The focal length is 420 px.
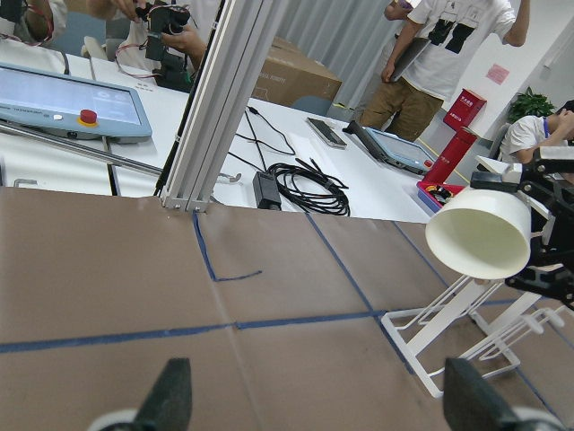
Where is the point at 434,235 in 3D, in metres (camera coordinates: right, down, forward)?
(0.151, 0.019, 0.433)

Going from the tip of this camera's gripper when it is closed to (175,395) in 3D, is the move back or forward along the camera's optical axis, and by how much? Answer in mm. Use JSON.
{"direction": "back", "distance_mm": 35}

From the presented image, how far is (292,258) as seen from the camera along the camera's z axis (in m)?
0.663

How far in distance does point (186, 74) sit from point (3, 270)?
2.891 feet

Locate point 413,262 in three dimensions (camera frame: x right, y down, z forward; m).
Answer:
(0.246, 0.090, 0.822)

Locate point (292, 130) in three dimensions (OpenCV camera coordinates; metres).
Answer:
(0.011, -0.270, 1.297)

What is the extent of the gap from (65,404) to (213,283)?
22.4 centimetres

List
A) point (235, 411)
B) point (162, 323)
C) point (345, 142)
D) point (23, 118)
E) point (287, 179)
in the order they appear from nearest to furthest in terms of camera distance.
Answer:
point (235, 411) → point (162, 323) → point (23, 118) → point (287, 179) → point (345, 142)

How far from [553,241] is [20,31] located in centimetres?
122.5

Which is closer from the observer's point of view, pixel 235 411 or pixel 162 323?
pixel 235 411

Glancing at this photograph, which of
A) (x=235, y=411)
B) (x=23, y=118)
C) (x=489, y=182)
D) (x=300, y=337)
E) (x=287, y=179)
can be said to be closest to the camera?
(x=489, y=182)

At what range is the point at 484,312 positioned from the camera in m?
0.783

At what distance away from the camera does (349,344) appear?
1.865 feet

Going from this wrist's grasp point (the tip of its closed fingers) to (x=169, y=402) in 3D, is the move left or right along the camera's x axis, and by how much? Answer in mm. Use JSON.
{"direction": "left", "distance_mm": 46}

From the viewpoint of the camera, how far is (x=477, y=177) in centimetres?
39.8

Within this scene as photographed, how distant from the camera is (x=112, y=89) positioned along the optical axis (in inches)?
36.76

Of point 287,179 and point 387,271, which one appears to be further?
point 287,179

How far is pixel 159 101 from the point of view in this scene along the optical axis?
3.494 feet

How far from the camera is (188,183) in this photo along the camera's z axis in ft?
1.953

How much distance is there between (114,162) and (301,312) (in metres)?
0.422

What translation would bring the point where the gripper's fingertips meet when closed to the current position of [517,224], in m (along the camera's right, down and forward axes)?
(0.191, -0.051, 0.211)

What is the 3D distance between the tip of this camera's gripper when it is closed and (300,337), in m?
0.391

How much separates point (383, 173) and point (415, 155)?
0.889ft

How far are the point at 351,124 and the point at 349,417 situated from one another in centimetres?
119.2

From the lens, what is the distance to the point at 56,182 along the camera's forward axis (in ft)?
2.204

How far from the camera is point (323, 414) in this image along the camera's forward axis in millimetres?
464
